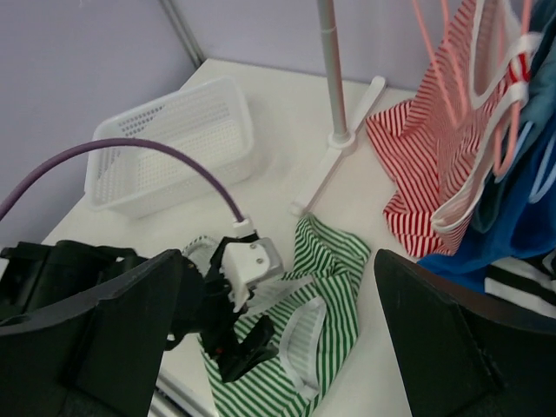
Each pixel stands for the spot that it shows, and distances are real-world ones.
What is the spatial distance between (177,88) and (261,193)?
0.529m

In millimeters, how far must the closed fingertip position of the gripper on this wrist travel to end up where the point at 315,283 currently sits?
362

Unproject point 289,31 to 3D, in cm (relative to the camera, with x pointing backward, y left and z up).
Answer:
(-76.4, -1.9, 40.8)

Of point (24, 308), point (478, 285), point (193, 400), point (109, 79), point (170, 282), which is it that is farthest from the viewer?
point (109, 79)

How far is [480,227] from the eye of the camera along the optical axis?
1.315ft

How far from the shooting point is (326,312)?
496 millimetres

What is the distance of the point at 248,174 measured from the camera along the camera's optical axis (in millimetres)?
692

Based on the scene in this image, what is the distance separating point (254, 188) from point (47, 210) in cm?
52.1

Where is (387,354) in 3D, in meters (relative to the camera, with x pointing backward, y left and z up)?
(-0.474, -0.148, -0.200)

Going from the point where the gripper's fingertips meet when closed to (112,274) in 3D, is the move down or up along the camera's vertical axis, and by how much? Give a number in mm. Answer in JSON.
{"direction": "down", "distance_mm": 34}

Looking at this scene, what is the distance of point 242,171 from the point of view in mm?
673

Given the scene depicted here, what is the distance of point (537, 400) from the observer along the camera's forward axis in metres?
0.059

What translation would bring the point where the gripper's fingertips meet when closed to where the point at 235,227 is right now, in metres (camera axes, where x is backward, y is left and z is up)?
(-0.205, 0.046, 0.004)

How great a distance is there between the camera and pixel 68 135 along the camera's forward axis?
2.577ft

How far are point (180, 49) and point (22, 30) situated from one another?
392 mm

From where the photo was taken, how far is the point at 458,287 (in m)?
0.097

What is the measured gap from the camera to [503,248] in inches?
13.91

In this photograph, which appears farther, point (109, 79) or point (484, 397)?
point (109, 79)

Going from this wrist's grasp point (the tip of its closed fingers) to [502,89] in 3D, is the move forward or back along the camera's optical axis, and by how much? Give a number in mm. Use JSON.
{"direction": "forward", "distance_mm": 106}

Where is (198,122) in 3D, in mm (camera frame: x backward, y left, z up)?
(-804, 196, 212)

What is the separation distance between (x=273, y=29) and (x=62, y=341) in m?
0.845

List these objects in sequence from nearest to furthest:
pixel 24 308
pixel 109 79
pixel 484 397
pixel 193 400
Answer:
pixel 484 397 → pixel 24 308 → pixel 193 400 → pixel 109 79

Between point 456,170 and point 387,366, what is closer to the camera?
point 456,170

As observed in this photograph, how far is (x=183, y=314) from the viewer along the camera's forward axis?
0.905 feet

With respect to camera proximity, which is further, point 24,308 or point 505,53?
point 505,53

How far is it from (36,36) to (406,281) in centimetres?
85.6

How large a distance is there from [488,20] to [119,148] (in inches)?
29.24
